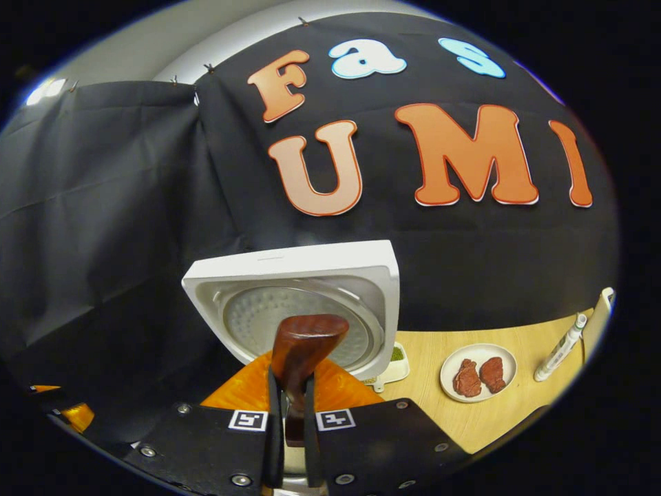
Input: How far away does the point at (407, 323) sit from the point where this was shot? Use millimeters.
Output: 686 mm
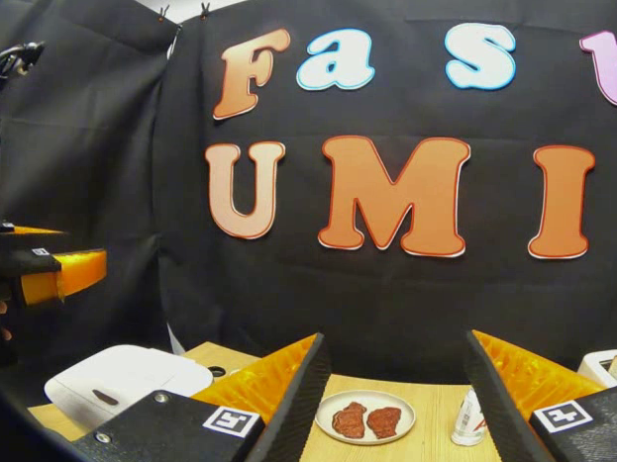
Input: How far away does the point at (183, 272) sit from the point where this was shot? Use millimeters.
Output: 1071 mm
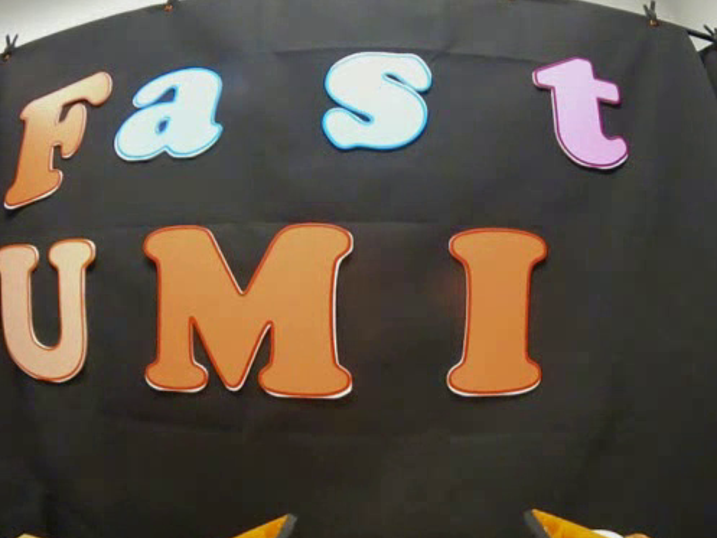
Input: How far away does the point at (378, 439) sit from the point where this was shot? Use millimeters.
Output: 723 mm
